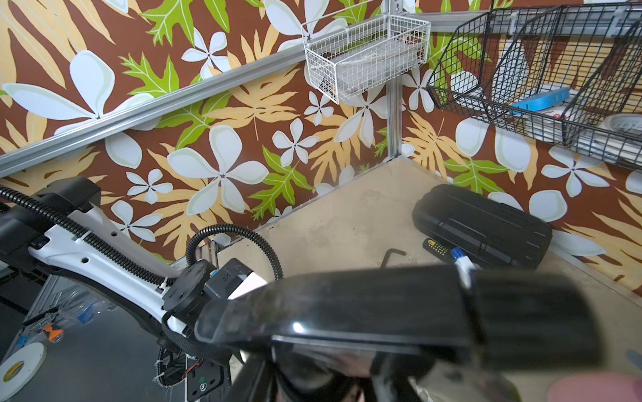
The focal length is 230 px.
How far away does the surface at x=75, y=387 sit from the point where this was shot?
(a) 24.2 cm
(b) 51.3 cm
b
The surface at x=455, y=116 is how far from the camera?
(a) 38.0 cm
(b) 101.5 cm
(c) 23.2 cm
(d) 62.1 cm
d
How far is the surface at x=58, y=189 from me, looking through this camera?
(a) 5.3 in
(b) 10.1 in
b
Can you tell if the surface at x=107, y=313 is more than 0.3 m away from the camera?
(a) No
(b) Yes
b
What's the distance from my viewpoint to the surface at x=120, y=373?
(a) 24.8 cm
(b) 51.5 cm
b
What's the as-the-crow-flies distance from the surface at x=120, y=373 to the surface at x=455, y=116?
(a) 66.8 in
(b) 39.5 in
b
